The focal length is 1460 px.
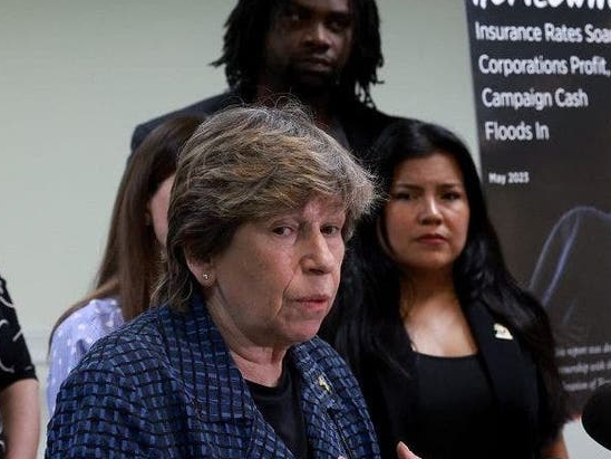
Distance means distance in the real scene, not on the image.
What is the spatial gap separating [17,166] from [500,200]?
105 inches

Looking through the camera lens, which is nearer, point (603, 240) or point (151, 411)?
point (151, 411)

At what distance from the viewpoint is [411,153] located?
2.67 m

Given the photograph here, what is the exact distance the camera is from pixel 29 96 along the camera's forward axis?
16.6 ft

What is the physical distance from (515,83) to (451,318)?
19.1 inches

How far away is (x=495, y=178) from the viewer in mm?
2768

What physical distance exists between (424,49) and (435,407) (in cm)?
245

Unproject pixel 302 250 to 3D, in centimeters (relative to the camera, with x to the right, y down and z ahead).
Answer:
(0, 2, 160)

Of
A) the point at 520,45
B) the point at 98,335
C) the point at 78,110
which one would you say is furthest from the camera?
the point at 78,110

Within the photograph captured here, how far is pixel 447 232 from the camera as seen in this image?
2.64m

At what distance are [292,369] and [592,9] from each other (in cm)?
144

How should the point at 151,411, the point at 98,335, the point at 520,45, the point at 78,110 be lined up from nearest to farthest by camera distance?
the point at 151,411
the point at 98,335
the point at 520,45
the point at 78,110

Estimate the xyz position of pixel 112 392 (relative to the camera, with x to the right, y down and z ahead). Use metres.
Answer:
(-0.19, 0.16, 1.48)

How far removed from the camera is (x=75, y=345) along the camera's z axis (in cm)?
231

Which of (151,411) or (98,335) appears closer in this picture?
(151,411)

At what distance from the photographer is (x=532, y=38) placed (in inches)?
111

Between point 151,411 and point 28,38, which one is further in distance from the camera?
point 28,38

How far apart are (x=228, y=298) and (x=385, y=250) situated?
1071 millimetres

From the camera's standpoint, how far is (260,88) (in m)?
2.79

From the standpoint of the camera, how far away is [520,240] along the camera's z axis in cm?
281

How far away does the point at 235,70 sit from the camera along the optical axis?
2886mm

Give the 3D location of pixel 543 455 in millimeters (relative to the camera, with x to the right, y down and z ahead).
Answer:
(431, 408, 2631)

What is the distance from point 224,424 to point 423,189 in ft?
3.90
